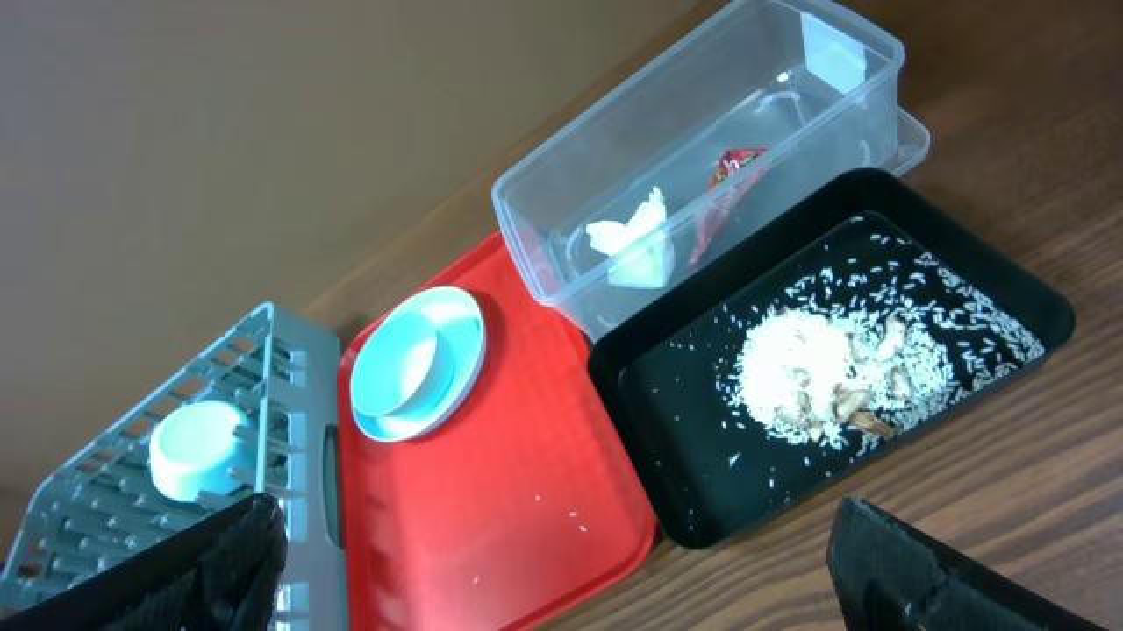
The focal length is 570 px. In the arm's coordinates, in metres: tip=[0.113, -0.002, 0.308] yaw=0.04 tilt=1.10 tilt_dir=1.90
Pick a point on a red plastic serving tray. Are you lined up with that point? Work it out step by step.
Red plastic serving tray: pixel (500, 519)
Where the gripper would land if it went straight down: below the image
Error right in the image: about -0.238 m
Error up in the image: about 0.101 m
Image right, in the arm's axes = (cos(yaw), sin(yaw)) = (cos(0.04), sin(0.04)) = (0.999, 0.040)
Image up, in the arm's axes = (-sin(yaw), cos(yaw)) = (-0.040, 0.999)
Move = error right * image right + error up * image up = -0.238 * (0.999, 0.040) + 0.101 * (-0.040, 0.999) = (-0.242, 0.091) m
New position = tip + move = (0.113, -0.002) + (-0.242, 0.091) = (-0.129, 0.089) m
Distance to move = sqrt((-0.242)^2 + 0.091^2) = 0.259 m
Lined up (within 0.02 m)? 0.259 >= 0.02, so no
